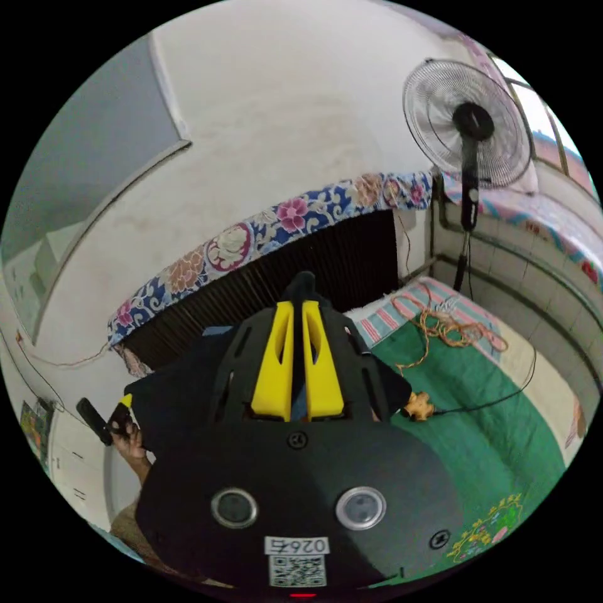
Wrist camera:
Measured from the camera, the point at (448, 240) is 90 centimeters away.
Seen from the camera, the point at (199, 303) lies at a depth of 65 centimeters.
The camera is separated from the point at (429, 237) by 103 centimeters.
The distance of the point at (199, 303) from the point at (383, 238) is about 88 centimeters.
The point at (273, 235) is at a depth of 60 centimeters.
Out of the point at (383, 238) and the point at (436, 262), closest to the camera is the point at (383, 238).
